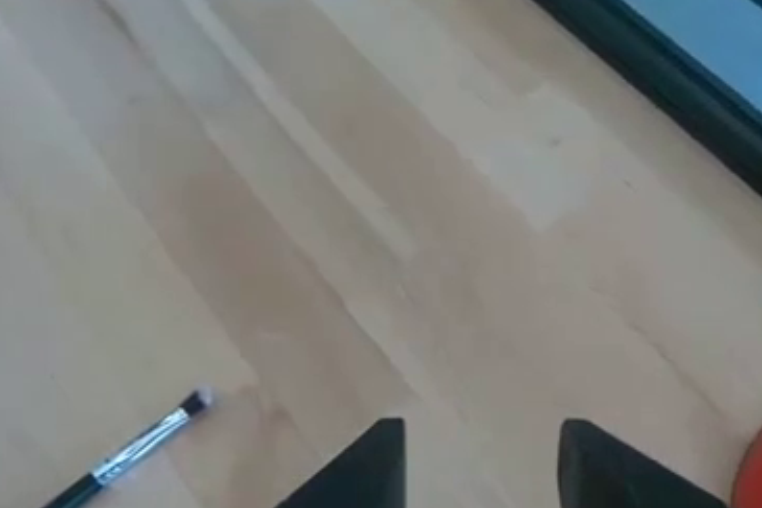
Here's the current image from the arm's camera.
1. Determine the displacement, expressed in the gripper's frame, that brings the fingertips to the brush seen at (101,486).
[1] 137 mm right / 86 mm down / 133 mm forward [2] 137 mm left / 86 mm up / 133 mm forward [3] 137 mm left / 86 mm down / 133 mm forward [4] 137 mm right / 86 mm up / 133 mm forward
[3]
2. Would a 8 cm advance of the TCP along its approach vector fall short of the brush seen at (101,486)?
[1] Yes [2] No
[1]
